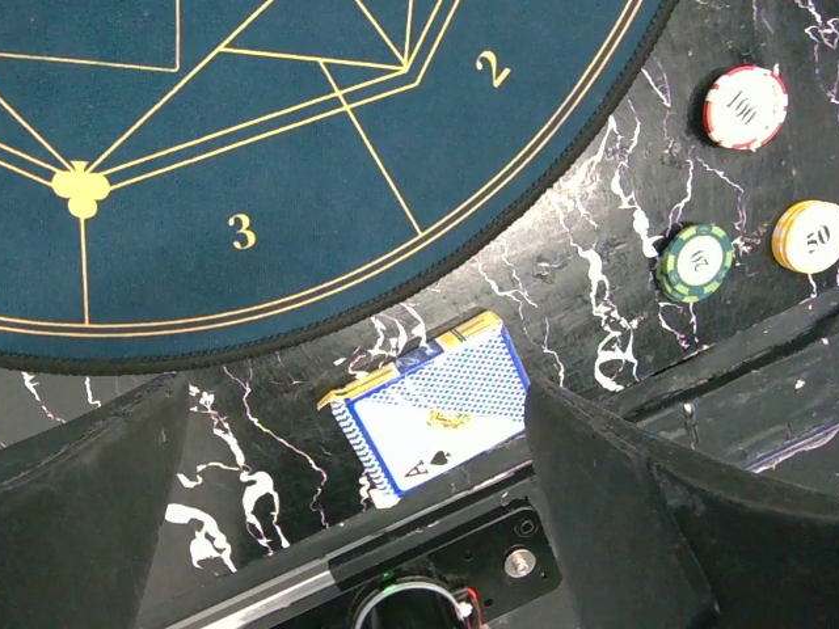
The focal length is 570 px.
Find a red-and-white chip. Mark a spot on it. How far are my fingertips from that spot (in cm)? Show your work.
Where the fingertips would meet: at (354, 387), depth ≈ 14.9 cm
Red-and-white chip: at (745, 108), depth ≈ 28.9 cm
Forward = object depth - fingertip depth = 28.9 - 14.9 = 14.0 cm
Right of the fingertips ≈ 20.0 cm
Down from the fingertips ≈ -12.7 cm
Straight-line distance = √(forward² + right² + down²) = √(14.0² + 20.0² + (-12.7)²) = 27.5 cm
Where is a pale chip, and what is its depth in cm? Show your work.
Position in the image: (810, 236)
Edge pixels: (802, 272), (820, 200)
Size in pixels = √((820 - 802)² + (272 - 200)²) = 74 px
Physical size ≈ 4.1 cm
Depth = focal length · physical size / size in pixels = 570 · 4.1 / 74 = 31.6 cm
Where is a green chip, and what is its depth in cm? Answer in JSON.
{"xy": [696, 261], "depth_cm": 30.9}
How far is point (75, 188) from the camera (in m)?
0.26
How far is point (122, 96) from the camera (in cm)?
24.7
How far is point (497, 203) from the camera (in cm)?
28.7
